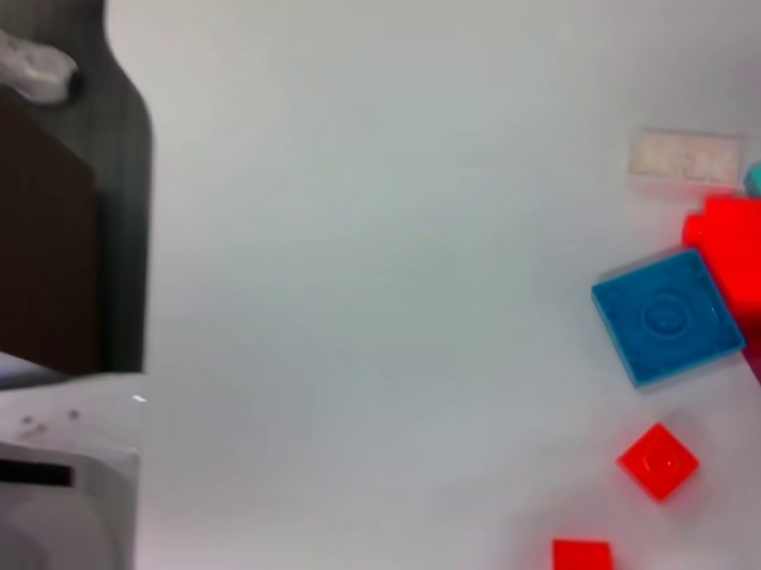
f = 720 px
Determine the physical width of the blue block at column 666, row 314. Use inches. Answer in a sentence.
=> The true width of the blue block at column 666, row 314 is 1.3 in.
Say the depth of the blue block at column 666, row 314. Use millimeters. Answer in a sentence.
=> From where the picture was taken, the blue block at column 666, row 314 is about 209 mm away.
